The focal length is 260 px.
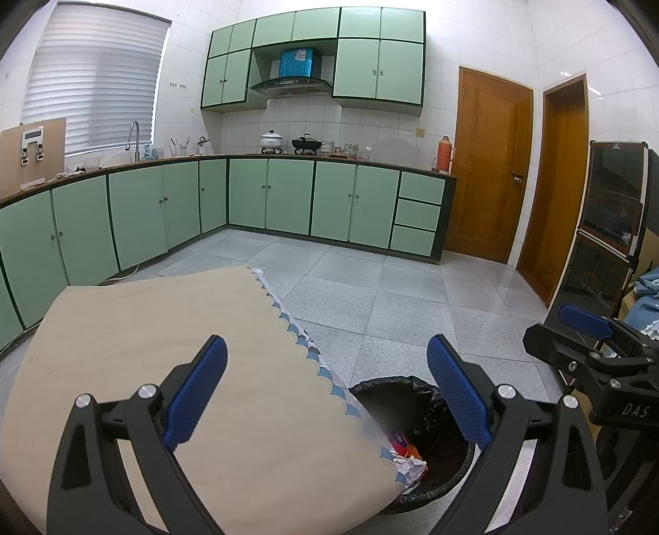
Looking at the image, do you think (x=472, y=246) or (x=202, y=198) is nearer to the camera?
(x=202, y=198)

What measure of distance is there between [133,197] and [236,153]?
1733 millimetres

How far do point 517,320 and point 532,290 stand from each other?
2.483 ft

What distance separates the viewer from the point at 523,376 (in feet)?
3.08

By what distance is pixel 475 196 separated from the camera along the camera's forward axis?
235.5cm

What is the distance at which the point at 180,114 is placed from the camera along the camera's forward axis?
2.06 metres

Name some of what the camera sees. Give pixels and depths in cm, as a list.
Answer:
- table (135,338): 33.3 cm

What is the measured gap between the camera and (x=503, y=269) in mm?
2284

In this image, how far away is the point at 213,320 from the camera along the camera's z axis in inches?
16.24

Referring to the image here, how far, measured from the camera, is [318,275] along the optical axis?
1.78 meters

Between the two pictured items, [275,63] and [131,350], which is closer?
[131,350]

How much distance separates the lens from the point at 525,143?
195.7 centimetres

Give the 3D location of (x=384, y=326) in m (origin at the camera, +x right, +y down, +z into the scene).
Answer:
(0.283, 0.303, 1.306)

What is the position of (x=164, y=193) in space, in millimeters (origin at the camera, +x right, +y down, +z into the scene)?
(-1264, -568, 1658)

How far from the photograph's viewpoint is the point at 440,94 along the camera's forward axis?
204.3cm

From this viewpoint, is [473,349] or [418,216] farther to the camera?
[418,216]

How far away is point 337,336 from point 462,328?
729mm

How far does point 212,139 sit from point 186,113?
545 mm
